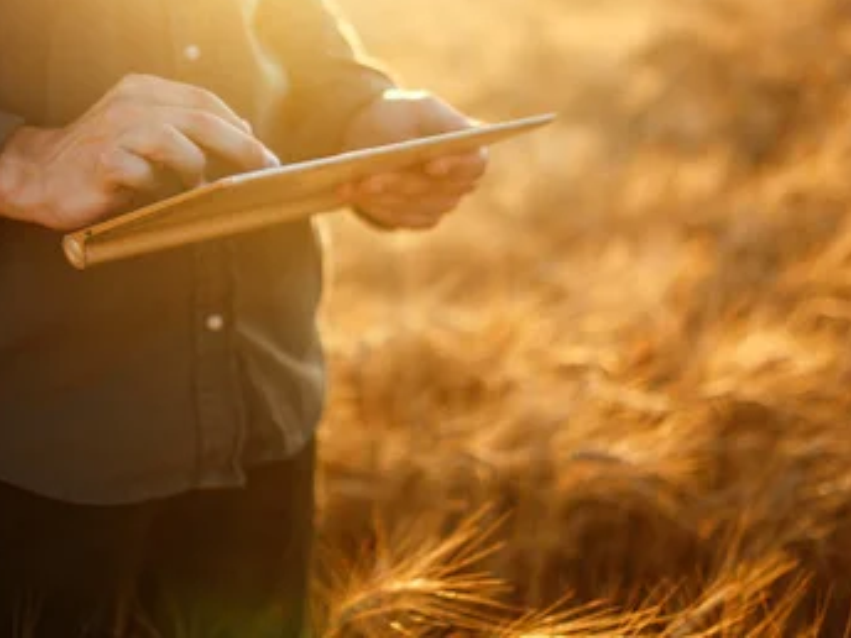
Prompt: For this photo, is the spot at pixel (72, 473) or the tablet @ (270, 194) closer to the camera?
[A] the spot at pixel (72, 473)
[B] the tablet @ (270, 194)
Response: [B] the tablet @ (270, 194)

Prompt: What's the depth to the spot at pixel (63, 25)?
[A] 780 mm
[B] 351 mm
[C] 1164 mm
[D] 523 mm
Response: [A] 780 mm

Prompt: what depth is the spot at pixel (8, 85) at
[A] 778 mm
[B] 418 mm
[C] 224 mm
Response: [A] 778 mm

